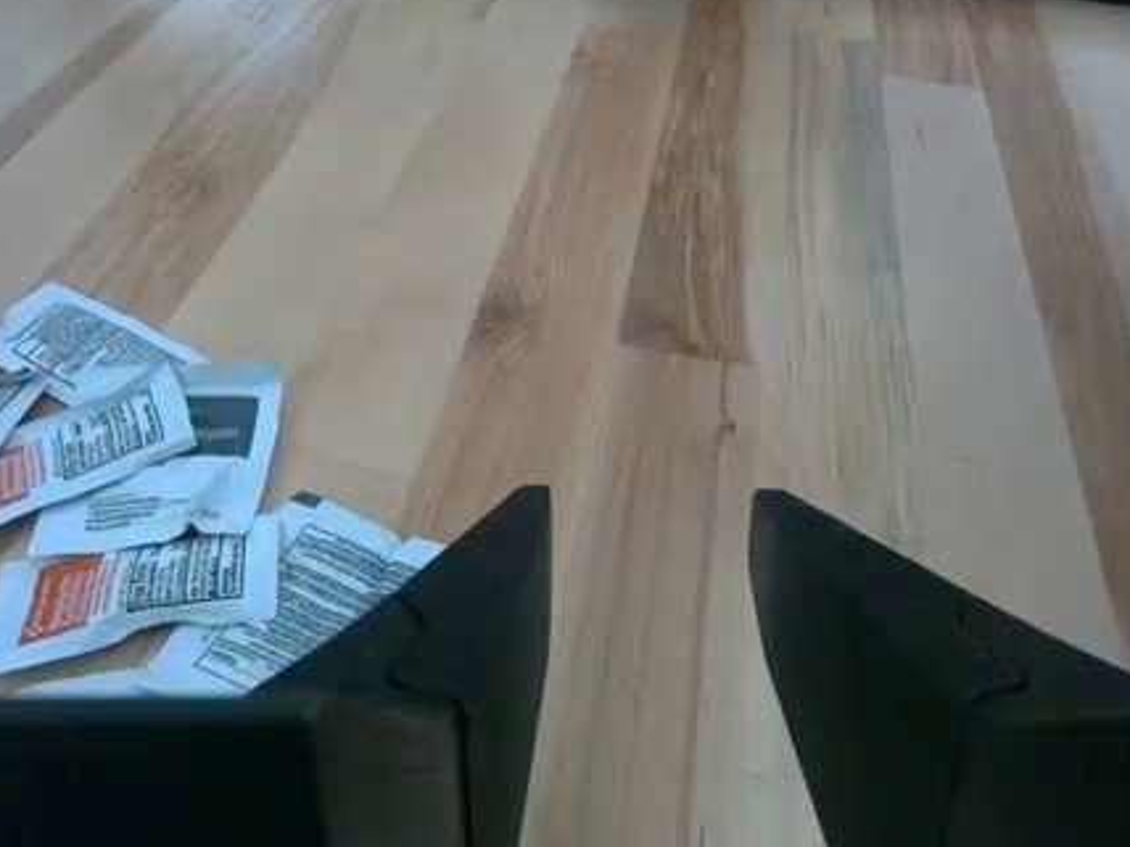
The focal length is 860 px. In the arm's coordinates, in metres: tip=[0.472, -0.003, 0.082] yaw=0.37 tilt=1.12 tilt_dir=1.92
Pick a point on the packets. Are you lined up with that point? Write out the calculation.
Packets: pixel (72, 468)
Where the gripper would land if it went straight down: (594, 766)
Error right in the image ≈ -0.129 m
Error up in the image ≈ 0.064 m
Image right, in the arm's axes = (cos(yaw), sin(yaw)) = (cos(0.37), sin(0.37)) = (0.932, 0.362)
Image up, in the arm's axes = (-sin(yaw), cos(yaw)) = (-0.362, 0.932)
Move = error right * image right + error up * image up = -0.129 * (0.932, 0.362) + 0.064 * (-0.362, 0.932) = (-0.143, 0.013) m
Goal = tip + move = (0.472, -0.003) + (-0.143, 0.013) = (0.329, 0.010) m
Length of the move = sqrt((-0.143)^2 + 0.013^2) = 0.144 m
Lined up (within 0.02 m)? 0.144 >= 0.02, so no
